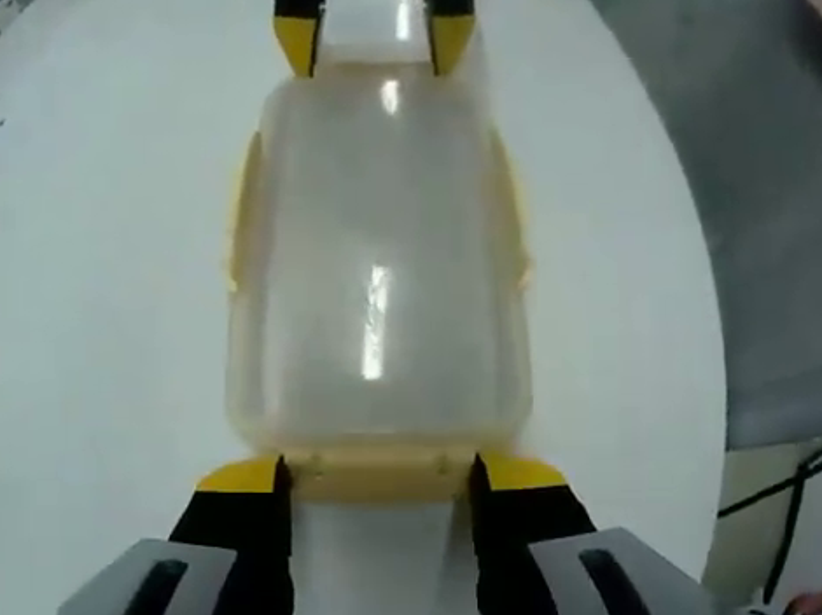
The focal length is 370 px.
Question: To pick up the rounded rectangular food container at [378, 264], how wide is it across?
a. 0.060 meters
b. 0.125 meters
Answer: b. 0.125 meters

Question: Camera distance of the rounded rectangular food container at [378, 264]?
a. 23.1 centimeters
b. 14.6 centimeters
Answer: b. 14.6 centimeters

